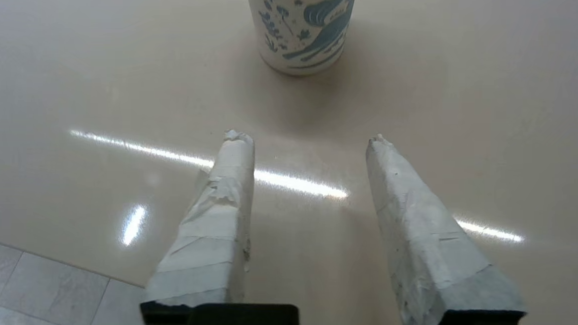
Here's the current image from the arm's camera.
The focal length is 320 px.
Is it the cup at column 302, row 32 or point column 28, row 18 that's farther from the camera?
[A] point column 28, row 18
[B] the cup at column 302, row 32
A
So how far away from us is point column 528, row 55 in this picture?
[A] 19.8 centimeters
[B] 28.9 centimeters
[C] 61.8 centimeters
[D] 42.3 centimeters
A
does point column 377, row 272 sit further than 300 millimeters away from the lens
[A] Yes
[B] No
B
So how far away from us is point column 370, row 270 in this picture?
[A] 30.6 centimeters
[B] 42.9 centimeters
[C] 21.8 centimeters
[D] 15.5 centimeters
D
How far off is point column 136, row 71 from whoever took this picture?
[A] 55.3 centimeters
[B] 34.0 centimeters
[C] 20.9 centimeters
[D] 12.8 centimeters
C
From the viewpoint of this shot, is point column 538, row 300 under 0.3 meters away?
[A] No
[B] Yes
B
